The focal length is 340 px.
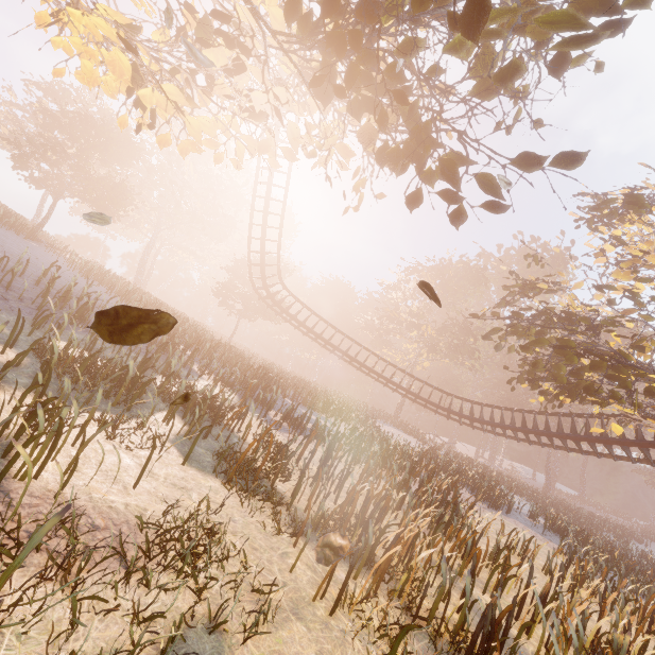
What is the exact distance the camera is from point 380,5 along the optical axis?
3.50m

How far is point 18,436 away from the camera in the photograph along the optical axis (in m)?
4.29

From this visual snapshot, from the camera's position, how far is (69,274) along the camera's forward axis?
1900cm

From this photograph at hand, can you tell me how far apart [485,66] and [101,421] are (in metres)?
8.46

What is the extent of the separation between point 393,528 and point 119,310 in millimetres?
9260

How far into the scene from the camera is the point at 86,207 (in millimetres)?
68532

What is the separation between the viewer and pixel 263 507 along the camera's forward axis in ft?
20.7

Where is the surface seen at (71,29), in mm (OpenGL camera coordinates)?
(-4452, 5190, -6035)

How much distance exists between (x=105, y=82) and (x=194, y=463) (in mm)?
8278

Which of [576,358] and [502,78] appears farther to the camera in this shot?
[576,358]

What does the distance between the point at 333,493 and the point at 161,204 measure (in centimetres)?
4338

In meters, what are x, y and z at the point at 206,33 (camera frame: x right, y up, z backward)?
(-2.26, 5.49, -6.46)

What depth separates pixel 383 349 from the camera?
51.9 m

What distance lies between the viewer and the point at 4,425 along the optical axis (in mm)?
4494

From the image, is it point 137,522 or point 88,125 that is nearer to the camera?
point 137,522

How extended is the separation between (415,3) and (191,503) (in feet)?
22.7

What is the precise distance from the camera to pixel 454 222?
4.81 metres

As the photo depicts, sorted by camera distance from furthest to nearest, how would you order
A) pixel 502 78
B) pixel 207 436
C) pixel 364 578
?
pixel 207 436 → pixel 364 578 → pixel 502 78

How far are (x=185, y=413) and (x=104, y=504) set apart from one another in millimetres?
4149

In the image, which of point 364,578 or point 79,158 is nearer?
point 364,578

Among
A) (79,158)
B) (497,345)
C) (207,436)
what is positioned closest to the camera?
(207,436)

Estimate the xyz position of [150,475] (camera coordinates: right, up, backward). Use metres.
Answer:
(-2.93, -2.45, -5.61)

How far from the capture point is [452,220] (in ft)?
15.8
